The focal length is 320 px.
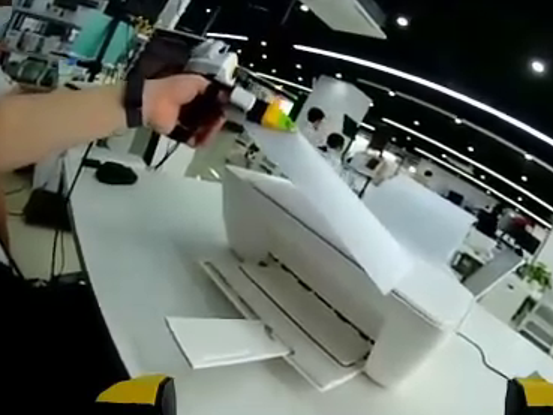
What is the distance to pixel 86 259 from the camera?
365mm

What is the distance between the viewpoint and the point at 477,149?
14.260 ft

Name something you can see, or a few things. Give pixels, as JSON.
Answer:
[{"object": "cable", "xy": [487, 366]}, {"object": "white printer", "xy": [309, 258]}]

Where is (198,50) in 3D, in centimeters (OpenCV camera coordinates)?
(-12.3, -23.1, 41.7)

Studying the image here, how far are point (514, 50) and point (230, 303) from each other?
3.578 metres

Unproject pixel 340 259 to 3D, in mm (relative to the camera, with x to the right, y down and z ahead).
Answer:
(74, 60, 355)

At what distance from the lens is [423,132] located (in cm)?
470.2

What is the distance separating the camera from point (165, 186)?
29.86 inches

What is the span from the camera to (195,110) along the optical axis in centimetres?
40.8

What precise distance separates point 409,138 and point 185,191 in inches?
192.46

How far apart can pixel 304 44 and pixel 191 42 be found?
447.0 cm

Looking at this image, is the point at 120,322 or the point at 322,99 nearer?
the point at 120,322

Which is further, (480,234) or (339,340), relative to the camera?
(480,234)

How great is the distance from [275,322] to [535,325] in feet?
10.895

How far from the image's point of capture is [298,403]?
11.58 inches

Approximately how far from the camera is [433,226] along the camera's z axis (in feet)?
1.933

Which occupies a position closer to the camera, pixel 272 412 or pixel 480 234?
pixel 272 412

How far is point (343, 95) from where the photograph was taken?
4854 mm
